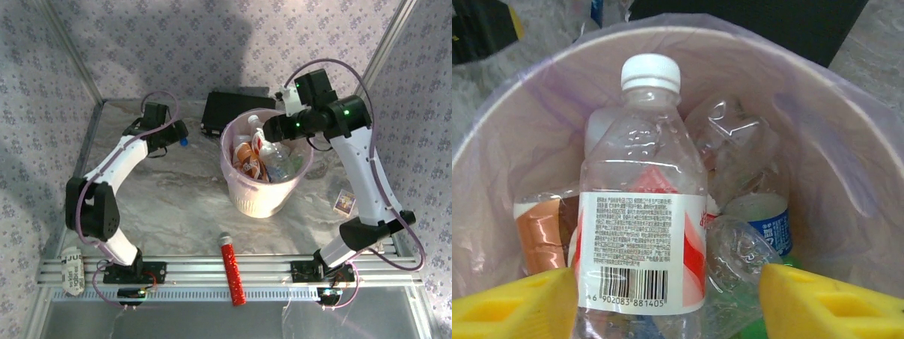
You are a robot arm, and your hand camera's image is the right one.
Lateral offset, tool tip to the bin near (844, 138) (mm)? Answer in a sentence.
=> Lining my fingers up with the bin near (844, 138) takes a sideways move of 92mm to the right.
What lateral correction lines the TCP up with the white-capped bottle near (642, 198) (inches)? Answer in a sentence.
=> In the left-right direction, the white-capped bottle near (642, 198) is displaced from the claw by 0.4in to the left.
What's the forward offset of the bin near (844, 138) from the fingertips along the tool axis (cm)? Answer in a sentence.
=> The approach-axis offset between the TCP and the bin near (844, 138) is 7.3cm.
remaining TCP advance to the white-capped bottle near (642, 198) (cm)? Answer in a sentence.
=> Moving straight along its axis, the tool tip reaches the level of the white-capped bottle near (642, 198) after 3.8cm.
